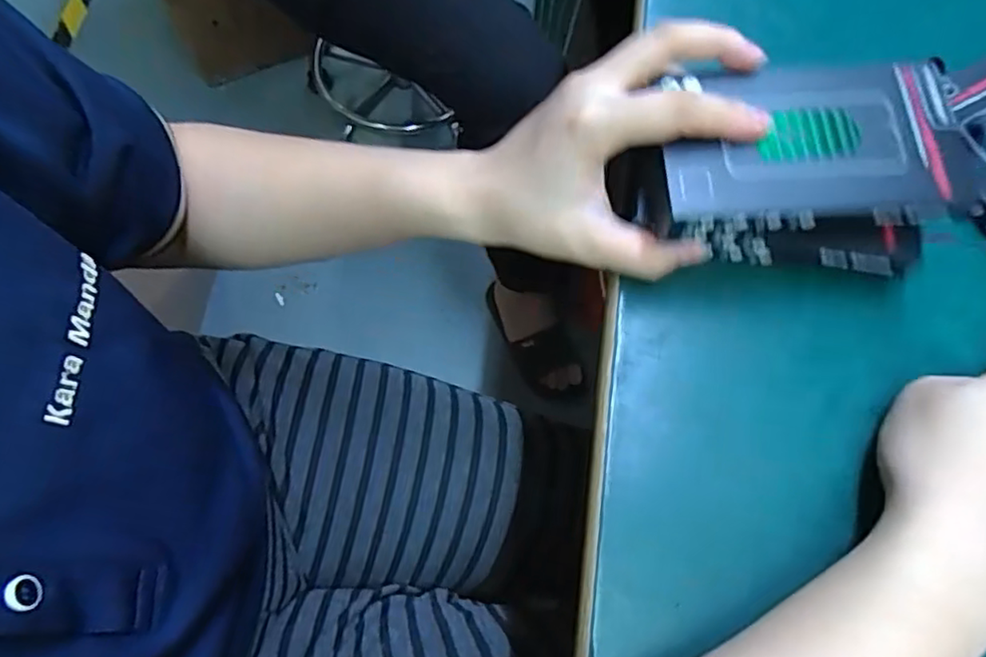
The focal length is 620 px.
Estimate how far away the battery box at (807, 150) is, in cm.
28.1
